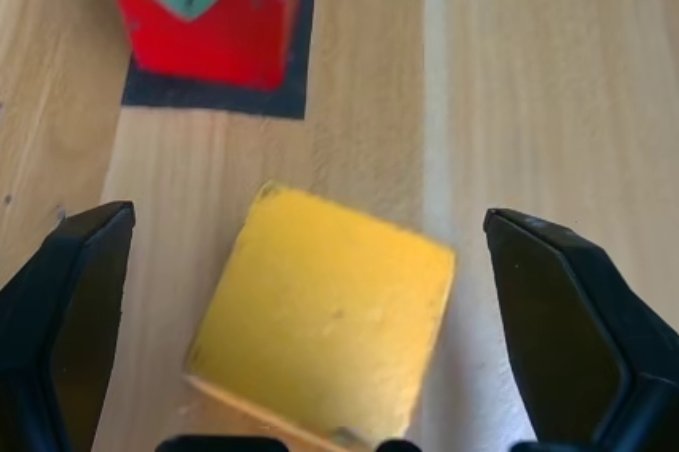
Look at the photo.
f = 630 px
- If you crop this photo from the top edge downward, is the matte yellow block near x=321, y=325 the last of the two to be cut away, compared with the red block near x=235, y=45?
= yes
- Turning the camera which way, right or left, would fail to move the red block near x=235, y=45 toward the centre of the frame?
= right
